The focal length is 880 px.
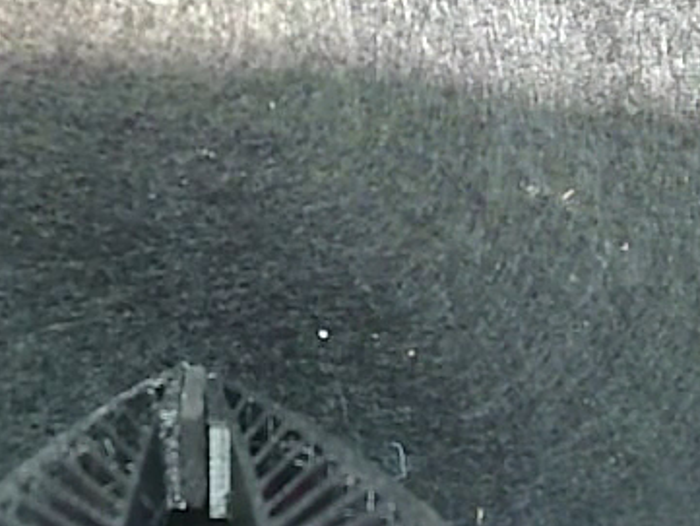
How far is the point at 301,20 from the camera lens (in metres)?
0.126

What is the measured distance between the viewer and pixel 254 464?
4.15 inches

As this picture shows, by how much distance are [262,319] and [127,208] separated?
0.98 inches

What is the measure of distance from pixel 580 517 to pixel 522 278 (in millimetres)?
35

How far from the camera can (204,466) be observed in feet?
0.369

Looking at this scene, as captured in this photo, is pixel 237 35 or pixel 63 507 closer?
pixel 63 507

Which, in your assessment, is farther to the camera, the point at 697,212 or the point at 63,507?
the point at 697,212

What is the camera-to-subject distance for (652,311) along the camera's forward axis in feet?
0.457

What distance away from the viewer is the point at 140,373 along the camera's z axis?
0.120 metres

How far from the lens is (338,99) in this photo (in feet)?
0.419

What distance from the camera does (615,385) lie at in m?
0.137

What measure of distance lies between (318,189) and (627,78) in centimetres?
5.0

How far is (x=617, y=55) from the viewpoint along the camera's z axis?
0.138 meters

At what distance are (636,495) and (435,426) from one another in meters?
0.032

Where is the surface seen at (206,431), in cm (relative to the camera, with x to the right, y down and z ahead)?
(-1.8, 2.2, 11.2)

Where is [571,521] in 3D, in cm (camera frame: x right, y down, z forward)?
(3.2, 3.7, 13.3)

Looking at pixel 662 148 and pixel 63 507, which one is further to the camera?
pixel 662 148

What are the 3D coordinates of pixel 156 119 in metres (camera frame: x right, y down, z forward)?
(-0.027, -0.020, 0.121)

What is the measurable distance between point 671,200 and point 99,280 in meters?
0.086

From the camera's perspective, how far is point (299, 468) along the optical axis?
0.105 metres
